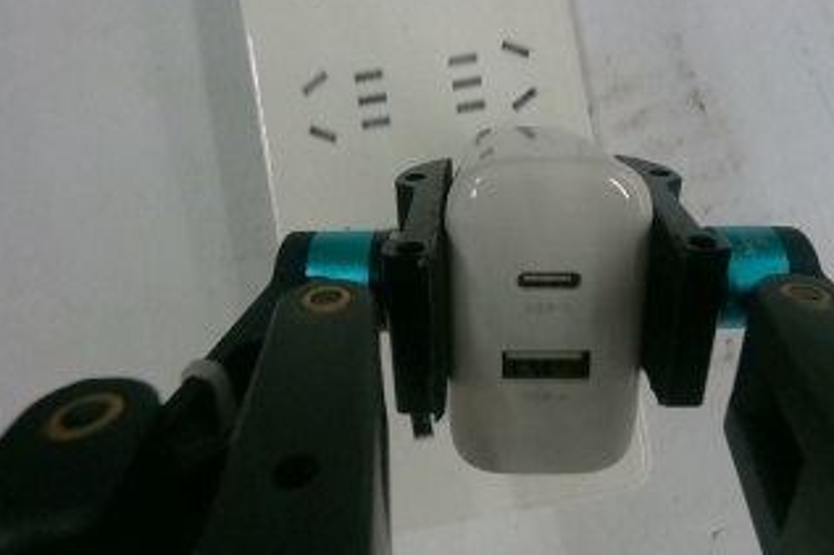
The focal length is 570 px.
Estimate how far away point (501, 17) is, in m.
0.151
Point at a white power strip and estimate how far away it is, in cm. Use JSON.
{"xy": [406, 17], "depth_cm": 15.1}
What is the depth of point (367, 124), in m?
0.150
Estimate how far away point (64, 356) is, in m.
0.175
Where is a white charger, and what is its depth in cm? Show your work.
Position in the image: (551, 206)
Edge pixels: (453, 301), (643, 301)
Size in pixels = 643 - 453 = 190 px
Physical size ≈ 3.2 cm
Distance = focal length · physical size / size in pixels = 570 · 3.2 / 190 = 9.6 cm
